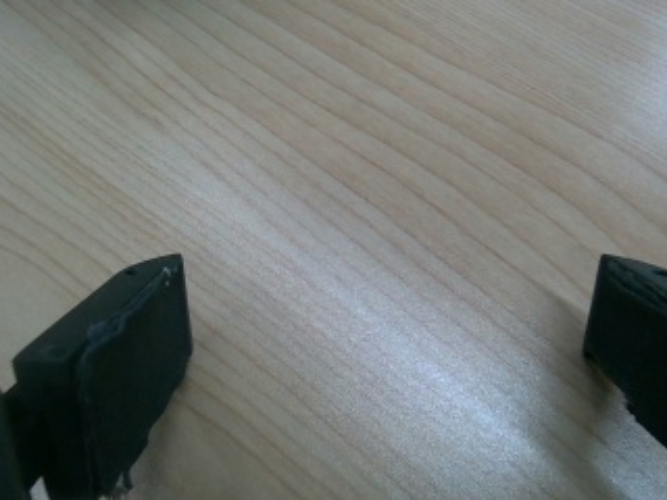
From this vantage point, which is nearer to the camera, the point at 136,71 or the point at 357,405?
the point at 357,405

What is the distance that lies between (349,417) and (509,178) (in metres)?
0.074

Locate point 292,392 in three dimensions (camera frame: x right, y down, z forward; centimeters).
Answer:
(-0.9, 3.0, 9.6)

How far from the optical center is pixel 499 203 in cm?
11.6

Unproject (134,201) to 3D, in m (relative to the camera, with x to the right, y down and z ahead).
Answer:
(-0.052, -0.013, 0.120)

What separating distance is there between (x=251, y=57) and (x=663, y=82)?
12.8 centimetres

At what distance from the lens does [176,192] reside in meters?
0.121

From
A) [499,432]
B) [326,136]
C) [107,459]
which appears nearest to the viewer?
[107,459]

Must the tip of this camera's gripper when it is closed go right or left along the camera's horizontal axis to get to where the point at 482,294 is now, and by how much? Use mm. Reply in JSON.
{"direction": "right", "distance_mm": 23}

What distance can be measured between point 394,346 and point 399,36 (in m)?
0.103

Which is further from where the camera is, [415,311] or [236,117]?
[236,117]

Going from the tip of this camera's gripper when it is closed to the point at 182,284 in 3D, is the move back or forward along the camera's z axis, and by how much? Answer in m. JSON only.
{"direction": "back", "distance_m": 0.029}

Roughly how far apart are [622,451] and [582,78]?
10.6cm

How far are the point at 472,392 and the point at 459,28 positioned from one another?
11.8 centimetres

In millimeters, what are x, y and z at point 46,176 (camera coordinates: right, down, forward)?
(-78, -20, 125)

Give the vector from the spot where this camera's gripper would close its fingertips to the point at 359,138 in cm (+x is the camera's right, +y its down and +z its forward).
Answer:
(-0.5, -3.8, 1.5)

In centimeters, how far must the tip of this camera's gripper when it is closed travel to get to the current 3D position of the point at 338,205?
2.2

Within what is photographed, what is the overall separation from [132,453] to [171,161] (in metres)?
0.081

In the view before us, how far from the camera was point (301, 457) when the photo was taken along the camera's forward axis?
91mm

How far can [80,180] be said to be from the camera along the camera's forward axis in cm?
12.4

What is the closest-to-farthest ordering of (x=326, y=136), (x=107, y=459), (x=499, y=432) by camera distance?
(x=107, y=459), (x=499, y=432), (x=326, y=136)

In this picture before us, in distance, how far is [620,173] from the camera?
11.9 centimetres

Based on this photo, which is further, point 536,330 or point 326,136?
point 326,136

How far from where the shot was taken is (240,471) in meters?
0.090

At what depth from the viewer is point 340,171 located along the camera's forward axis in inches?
4.82

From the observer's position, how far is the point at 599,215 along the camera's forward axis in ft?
0.373

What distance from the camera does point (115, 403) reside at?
6.3 cm
